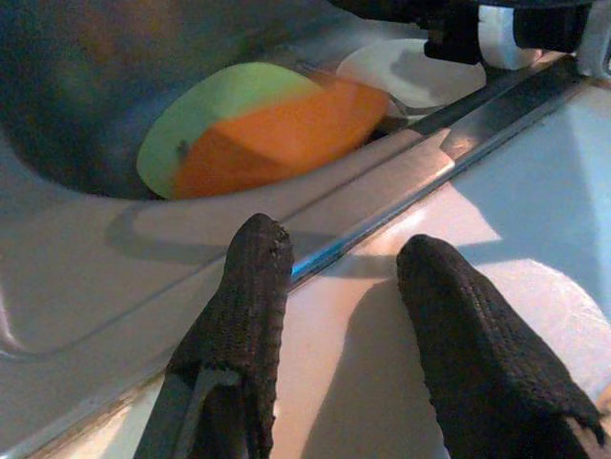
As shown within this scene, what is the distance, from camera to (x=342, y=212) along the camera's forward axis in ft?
0.402

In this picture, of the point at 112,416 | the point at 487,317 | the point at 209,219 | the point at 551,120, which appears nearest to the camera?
the point at 487,317

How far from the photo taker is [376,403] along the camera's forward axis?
91mm

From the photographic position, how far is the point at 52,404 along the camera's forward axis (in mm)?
85

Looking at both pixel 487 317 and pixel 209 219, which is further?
pixel 209 219

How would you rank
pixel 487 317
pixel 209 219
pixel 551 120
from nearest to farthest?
pixel 487 317, pixel 209 219, pixel 551 120

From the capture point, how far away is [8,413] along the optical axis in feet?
0.276

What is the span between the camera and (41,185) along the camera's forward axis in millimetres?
137

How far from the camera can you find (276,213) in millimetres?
123

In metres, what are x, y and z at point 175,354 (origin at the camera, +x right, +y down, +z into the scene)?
(-0.022, 0.020, 0.063)

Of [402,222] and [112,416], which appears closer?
[112,416]

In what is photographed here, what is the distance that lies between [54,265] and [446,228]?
0.389 ft

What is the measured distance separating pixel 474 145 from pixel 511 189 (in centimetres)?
2.1

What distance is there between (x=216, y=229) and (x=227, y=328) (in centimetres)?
6.0

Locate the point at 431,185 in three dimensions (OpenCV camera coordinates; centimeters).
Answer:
(4.1, -1.5, 13.1)

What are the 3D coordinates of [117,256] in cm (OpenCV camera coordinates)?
(-5.6, 0.8, 11.2)

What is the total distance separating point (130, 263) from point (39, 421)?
0.043 metres

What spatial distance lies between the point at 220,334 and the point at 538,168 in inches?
5.11

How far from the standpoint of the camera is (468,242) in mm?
120

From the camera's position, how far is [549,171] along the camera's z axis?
13.7cm

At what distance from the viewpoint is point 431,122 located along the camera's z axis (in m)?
0.151

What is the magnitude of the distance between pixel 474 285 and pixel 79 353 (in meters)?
0.091

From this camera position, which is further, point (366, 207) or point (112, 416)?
point (366, 207)
